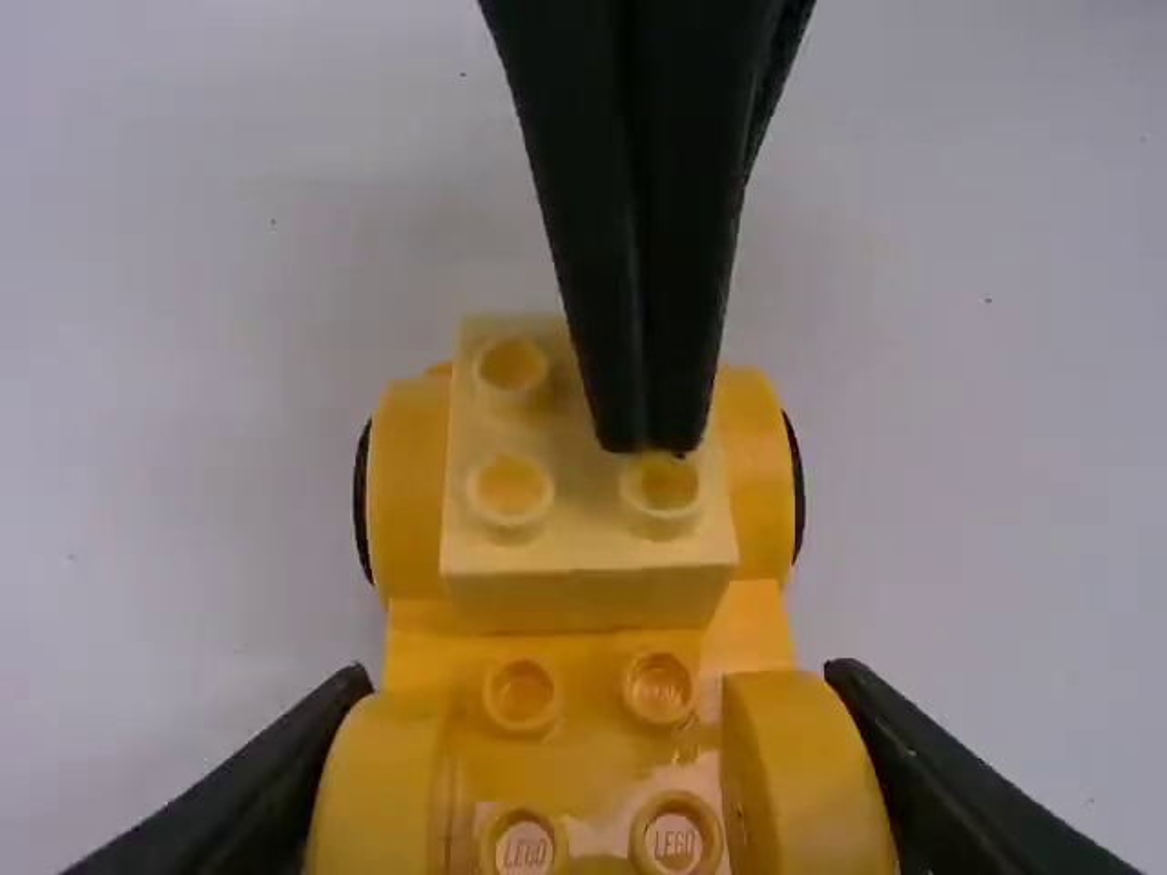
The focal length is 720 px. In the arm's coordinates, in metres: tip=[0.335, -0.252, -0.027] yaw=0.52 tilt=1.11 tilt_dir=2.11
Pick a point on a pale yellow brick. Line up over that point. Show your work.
Pale yellow brick: at (595, 591)
Spot straight below the gripper: (602, 702)
Error right in the picture ≈ 0.001 m
Error up in the picture ≈ 0.005 m
Picture right, in the arm's axes = (cos(yaw), sin(yaw)) = (cos(0.52), sin(0.52)) = (0.868, 0.497)
Picture up, in the arm's axes = (-sin(yaw), cos(yaw)) = (-0.497, 0.868)
Move = error right * picture right + error up * picture up = 0.001 * (0.868, 0.497) + 0.005 * (-0.497, 0.868) = (-0.002, 0.005) m
New position = tip + move = (0.335, -0.252) + (-0.002, 0.005) = (0.333, -0.247) m
Distance to move = sqrt((-0.002)^2 + 0.005^2) = 0.005 m
Lined up before moving (within 0.02 m)? 0.005 < 0.02, so yes
